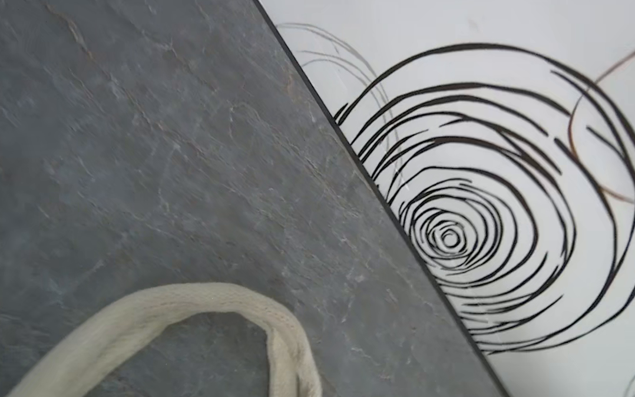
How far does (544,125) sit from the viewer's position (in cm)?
30.9

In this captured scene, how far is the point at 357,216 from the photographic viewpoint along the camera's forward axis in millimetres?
335

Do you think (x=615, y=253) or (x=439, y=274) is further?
(x=439, y=274)

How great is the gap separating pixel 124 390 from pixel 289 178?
0.527ft

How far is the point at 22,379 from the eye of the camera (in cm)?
16.8

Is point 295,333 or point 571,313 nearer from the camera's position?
point 295,333

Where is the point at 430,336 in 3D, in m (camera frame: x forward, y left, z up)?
(0.353, -0.103, -0.117)

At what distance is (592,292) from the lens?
354mm

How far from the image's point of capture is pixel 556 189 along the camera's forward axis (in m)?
0.327

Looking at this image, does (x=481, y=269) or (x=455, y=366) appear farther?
(x=481, y=269)

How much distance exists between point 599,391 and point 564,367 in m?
0.040

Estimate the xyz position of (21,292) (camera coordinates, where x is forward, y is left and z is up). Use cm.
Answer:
(17.6, 12.6, -3.7)

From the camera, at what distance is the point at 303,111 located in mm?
329

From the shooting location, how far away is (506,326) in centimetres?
41.6

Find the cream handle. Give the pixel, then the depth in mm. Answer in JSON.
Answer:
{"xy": [205, 294], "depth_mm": 213}

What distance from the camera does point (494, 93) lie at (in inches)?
12.43

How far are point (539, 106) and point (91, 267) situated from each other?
321 millimetres

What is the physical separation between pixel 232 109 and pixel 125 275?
12.7 cm
